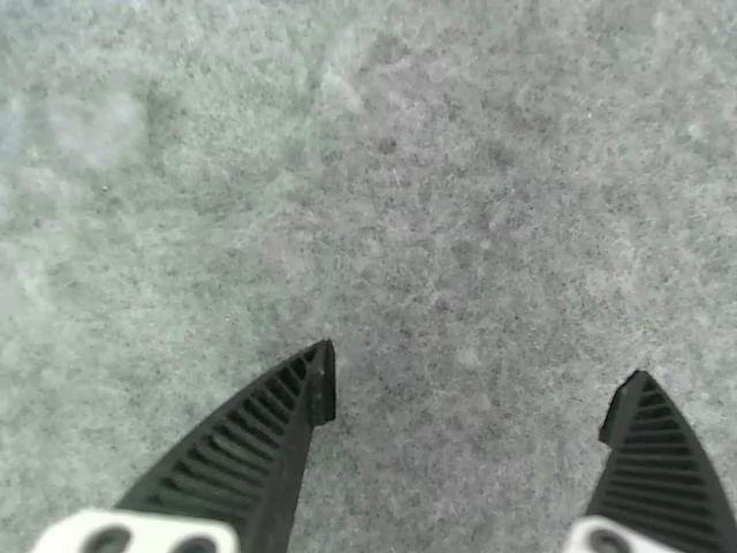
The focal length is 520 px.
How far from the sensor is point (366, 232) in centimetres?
13.7

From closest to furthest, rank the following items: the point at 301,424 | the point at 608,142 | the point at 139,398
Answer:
the point at 301,424 → the point at 139,398 → the point at 608,142

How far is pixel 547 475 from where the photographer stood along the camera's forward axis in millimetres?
137

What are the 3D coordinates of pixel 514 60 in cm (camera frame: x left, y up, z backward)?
(-3.8, 6.1, -14.6)

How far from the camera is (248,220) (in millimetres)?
133

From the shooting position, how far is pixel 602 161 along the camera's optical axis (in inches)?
5.79

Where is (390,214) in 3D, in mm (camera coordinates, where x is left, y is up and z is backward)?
(-3, 17, -138)

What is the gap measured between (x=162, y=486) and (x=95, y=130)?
93mm

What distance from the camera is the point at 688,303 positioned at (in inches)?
5.77

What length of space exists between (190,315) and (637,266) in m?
0.12

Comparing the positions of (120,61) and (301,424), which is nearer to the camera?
(301,424)

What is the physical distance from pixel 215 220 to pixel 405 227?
1.93 inches

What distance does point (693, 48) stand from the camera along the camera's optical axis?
153 mm

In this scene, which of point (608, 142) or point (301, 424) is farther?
point (608, 142)

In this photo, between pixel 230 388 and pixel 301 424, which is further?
pixel 230 388

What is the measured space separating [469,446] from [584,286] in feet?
0.18

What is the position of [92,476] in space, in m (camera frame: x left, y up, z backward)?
(0.069, -0.048, -0.125)

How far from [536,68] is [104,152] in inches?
4.63

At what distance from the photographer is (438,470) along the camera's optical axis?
13.4 cm

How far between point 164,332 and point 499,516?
9.7 centimetres

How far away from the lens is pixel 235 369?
13.0 centimetres

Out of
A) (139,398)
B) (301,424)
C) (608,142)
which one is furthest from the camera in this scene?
(608,142)

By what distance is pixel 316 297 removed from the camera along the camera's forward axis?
13.4 cm
